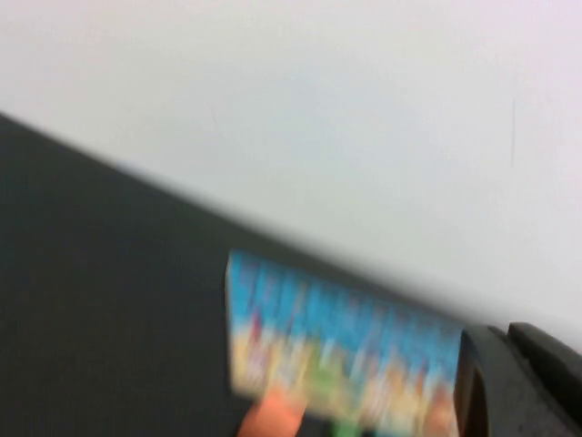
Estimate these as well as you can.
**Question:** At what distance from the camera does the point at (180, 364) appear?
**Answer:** 47 cm

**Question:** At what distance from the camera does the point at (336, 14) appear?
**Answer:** 63 cm

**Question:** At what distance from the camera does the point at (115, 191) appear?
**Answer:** 63 cm

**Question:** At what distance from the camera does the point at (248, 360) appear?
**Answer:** 51 cm

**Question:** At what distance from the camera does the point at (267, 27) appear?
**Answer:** 63 cm

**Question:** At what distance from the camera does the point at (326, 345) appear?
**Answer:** 58 cm

